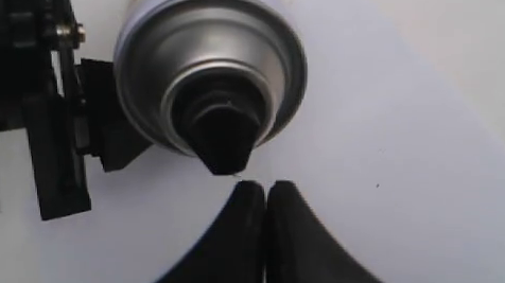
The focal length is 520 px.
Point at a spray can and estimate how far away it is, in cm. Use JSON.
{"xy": [210, 60], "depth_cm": 14.2}
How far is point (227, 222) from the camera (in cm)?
9.5
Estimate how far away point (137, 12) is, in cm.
14.9
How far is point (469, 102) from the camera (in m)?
0.229
